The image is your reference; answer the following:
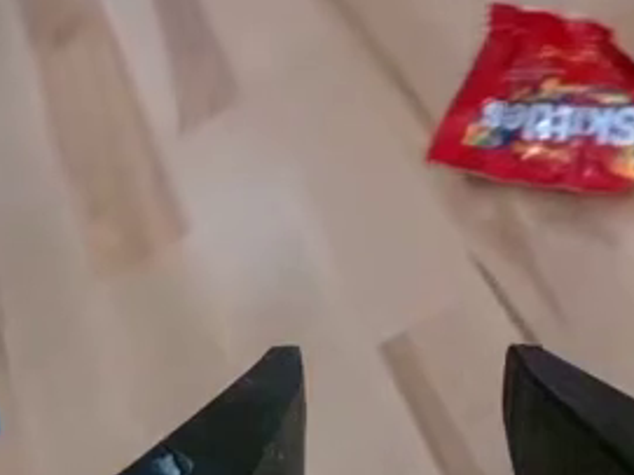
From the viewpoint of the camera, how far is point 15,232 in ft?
1.086

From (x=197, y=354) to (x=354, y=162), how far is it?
0.304 ft

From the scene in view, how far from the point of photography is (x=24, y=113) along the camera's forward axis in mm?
365

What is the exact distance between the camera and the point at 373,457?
9.39 inches

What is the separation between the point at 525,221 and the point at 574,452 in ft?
0.612

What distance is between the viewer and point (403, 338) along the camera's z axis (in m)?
0.254

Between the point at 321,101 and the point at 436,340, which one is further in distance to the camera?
the point at 321,101

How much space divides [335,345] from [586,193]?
0.100 metres

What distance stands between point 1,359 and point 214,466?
259 mm

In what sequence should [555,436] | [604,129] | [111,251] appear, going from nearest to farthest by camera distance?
[555,436], [604,129], [111,251]

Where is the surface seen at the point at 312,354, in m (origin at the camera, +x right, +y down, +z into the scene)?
(-0.001, 0.040, 0.261)

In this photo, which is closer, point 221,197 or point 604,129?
point 604,129

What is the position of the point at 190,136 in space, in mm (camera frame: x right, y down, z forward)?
(-53, -42, 326)

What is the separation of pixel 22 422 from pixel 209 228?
100 mm

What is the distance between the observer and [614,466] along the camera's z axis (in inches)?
2.82

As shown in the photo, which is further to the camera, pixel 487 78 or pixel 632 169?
pixel 487 78

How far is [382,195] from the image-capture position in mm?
283

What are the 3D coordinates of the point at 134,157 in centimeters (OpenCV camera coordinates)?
(-7.7, -3.4, 33.0)

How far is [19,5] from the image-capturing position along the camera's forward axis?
16.02 inches

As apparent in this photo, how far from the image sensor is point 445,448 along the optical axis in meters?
0.233

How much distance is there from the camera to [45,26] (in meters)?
0.391

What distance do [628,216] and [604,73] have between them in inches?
2.06

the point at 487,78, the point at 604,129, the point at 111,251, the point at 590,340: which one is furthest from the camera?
the point at 111,251
